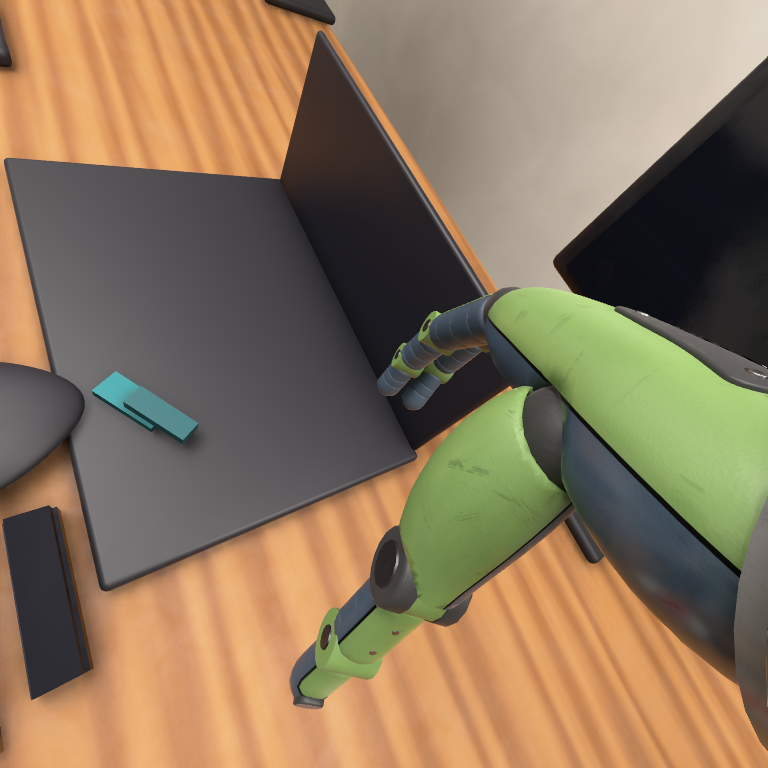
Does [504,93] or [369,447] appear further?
[504,93]

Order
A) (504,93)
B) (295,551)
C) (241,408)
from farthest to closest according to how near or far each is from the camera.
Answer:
(504,93), (241,408), (295,551)

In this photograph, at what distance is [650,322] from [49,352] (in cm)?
45.2

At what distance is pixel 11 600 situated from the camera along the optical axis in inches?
11.20

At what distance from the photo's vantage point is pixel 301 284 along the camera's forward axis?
1.712 ft

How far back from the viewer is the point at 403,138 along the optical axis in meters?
1.77

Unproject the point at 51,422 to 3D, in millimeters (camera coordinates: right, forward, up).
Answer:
(-270, 321, -31)

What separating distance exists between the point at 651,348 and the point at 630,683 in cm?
59.3

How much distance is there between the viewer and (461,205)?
159.9cm

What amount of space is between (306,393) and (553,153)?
127.5cm

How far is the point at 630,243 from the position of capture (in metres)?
0.44

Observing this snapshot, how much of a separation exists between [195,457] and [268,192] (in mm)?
406

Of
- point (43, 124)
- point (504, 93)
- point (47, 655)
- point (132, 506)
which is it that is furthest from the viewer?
point (504, 93)

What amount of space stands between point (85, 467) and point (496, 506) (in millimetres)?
369

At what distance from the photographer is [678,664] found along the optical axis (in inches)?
20.19

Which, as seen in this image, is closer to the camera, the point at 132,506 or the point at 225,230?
the point at 132,506

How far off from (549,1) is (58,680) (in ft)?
5.81

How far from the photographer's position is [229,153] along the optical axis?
1.979ft

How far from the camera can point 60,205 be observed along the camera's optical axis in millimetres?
428

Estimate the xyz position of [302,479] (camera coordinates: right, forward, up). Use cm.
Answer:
(-8.3, 40.1, -9.7)

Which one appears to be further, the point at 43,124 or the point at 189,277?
the point at 43,124

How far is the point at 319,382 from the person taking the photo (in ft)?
1.52

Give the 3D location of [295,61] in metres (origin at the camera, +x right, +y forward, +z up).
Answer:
(-0.183, 0.820, 0.668)
